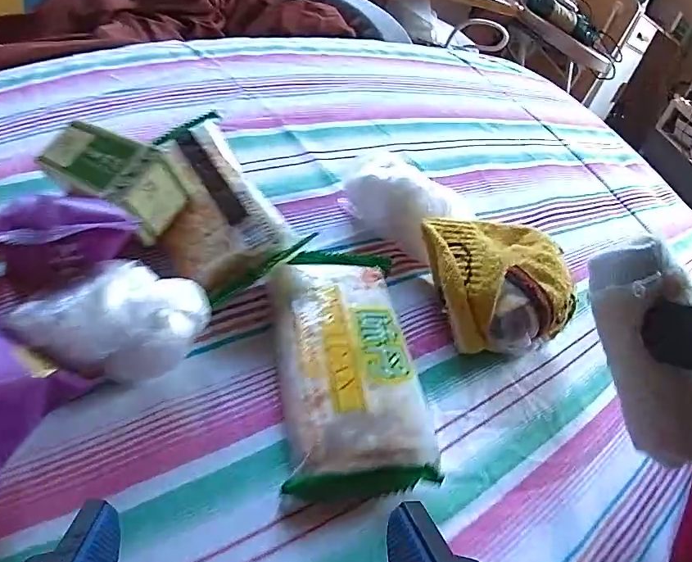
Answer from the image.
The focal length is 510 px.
Pixel x=618, y=358 has a depth from the camera of 14.8 cm.
distance from the snack packet at pixel x=350, y=382 to pixel x=60, y=298 is roughly 10.1 cm
Measured from the camera, the snack packet at pixel x=350, y=382 is 17.2 cm away.
From the viewpoint of this photo, pixel x=479, y=466 is 18.8 cm away.
Pixel x=60, y=298 lies at roughly 13.8 cm from the camera.
